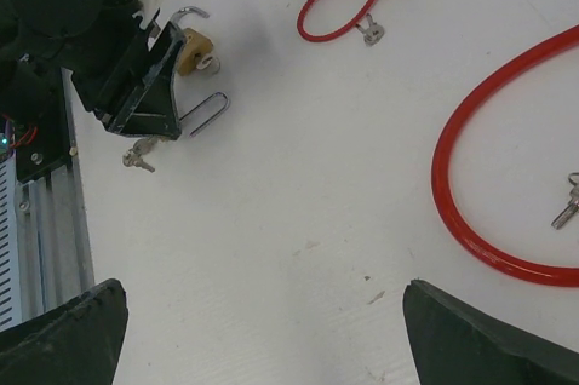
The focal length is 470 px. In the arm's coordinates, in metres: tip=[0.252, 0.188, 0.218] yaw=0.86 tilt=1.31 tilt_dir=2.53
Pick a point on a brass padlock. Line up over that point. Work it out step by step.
Brass padlock: pixel (200, 46)
Going straight down, the gripper lands at: (373, 370)
Error right in the picture ≈ -0.146 m
Error up in the picture ≈ 0.329 m
Picture right, in the arm's axes = (cos(yaw), sin(yaw)) = (cos(0.86), sin(0.86)) = (0.652, 0.758)
Picture up, in the arm's axes = (-sin(yaw), cos(yaw)) = (-0.758, 0.652)
Move = error right × picture right + error up × picture up = -0.146 × (0.652, 0.758) + 0.329 × (-0.758, 0.652) = (-0.345, 0.104) m
Goal = tip + move = (0.252, 0.188) + (-0.345, 0.104) = (-0.093, 0.292) m
Length of the move = √((-0.345)² + 0.104²) = 0.360 m
Lined up already (within 0.02 m)? 0.360 ≥ 0.02, so no
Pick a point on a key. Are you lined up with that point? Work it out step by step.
Key: pixel (374, 32)
Going straight down, the gripper lands at: (373, 370)
Error right in the picture ≈ 0.029 m
Error up in the picture ≈ 0.294 m
Picture right, in the arm's axes = (cos(yaw), sin(yaw)) = (cos(0.86), sin(0.86)) = (0.652, 0.758)
Picture up, in the arm's axes = (-sin(yaw), cos(yaw)) = (-0.758, 0.652)
Move = error right × picture right + error up × picture up = 0.029 × (0.652, 0.758) + 0.294 × (-0.758, 0.652) = (-0.204, 0.214) m
Goal = tip + move = (0.252, 0.188) + (-0.204, 0.214) = (0.048, 0.402) m
Length of the move = √((-0.204)² + 0.214²) = 0.296 m
Lined up (within 0.02 m)? 0.296 ≥ 0.02, so no
